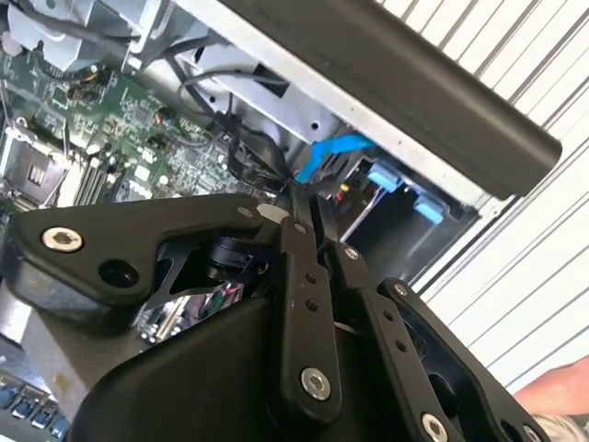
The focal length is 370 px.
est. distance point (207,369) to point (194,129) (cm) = 30.5
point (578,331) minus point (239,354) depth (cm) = 31.9
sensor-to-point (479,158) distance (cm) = 17.2
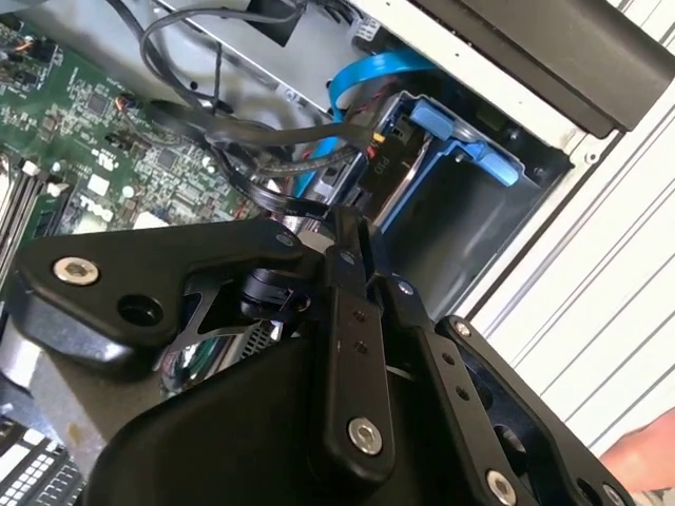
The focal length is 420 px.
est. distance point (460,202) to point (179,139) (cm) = 20.0
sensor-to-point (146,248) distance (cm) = 8.6
